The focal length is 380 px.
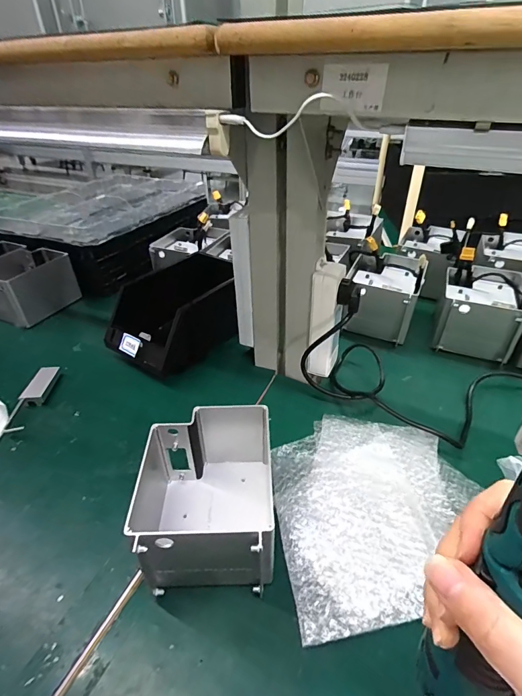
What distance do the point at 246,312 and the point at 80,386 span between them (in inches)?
11.69

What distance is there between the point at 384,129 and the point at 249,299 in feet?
1.018

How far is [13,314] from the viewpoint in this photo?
2.398ft

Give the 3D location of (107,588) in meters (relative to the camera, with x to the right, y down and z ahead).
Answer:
(-0.153, 0.240, 0.379)

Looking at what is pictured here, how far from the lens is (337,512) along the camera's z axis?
1.380 ft

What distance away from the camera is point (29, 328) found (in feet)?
2.430

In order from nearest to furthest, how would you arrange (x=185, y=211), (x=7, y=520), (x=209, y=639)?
(x=209, y=639)
(x=7, y=520)
(x=185, y=211)

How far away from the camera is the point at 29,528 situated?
1.413ft

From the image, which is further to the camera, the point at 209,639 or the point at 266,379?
the point at 266,379

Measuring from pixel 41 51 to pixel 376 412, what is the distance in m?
0.580

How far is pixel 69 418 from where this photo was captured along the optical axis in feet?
1.863

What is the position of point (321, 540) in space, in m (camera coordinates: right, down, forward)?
(0.064, 0.203, 0.402)

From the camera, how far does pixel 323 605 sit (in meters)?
0.358

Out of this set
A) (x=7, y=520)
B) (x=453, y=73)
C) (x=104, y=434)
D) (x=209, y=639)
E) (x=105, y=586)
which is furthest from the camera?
(x=104, y=434)

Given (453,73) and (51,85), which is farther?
(51,85)

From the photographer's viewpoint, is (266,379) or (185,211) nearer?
(266,379)

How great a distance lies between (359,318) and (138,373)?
0.405 m

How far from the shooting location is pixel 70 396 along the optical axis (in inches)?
23.93

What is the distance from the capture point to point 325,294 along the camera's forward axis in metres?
0.502

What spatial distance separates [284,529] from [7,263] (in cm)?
79.8

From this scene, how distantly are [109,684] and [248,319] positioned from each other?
447 mm

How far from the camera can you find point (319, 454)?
1.598 ft

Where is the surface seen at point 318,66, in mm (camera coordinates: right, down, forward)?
(45, -219, 296)
